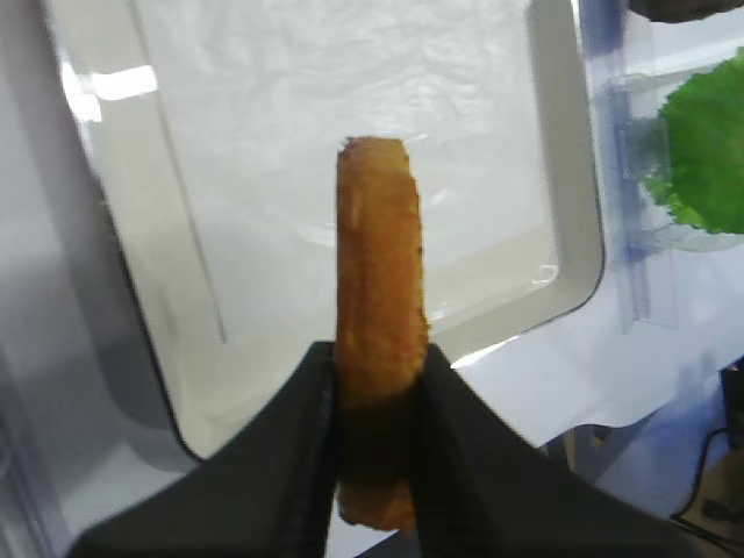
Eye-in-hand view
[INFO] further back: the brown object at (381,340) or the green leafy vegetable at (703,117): The green leafy vegetable
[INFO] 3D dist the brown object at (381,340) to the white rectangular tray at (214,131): 7 inches
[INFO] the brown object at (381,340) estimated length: 3 inches
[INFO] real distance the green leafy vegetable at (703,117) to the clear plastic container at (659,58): 2 inches
